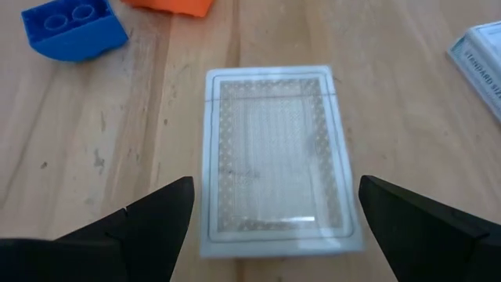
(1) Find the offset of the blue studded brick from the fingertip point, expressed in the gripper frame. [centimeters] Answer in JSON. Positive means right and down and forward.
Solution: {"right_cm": -11.1, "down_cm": -6.5, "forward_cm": 5.8}
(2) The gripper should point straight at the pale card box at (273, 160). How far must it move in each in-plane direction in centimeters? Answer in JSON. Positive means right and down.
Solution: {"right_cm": -0.1, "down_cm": -0.9}
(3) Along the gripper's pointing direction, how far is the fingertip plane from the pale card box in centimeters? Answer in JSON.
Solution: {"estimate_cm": 0.6}
